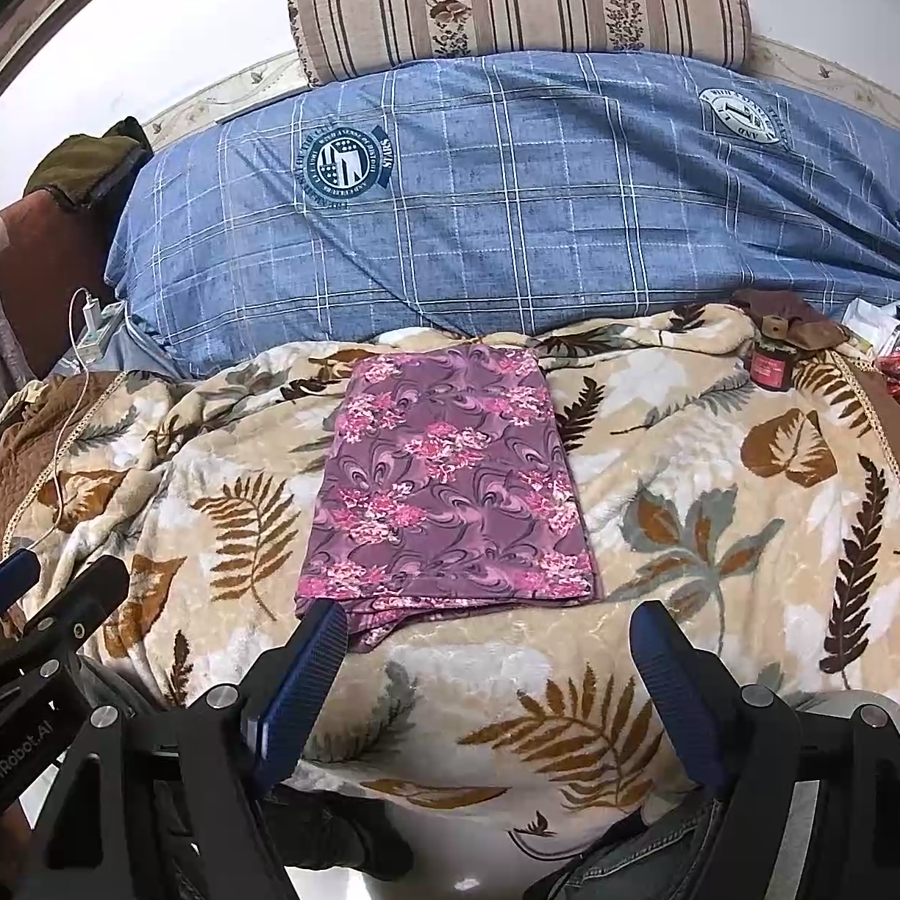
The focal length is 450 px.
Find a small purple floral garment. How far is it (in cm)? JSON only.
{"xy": [445, 501], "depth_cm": 35.4}
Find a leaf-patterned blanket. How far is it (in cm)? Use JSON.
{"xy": [759, 512], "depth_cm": 33.8}
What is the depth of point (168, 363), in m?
0.596
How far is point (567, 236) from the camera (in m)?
0.525
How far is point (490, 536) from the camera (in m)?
0.326
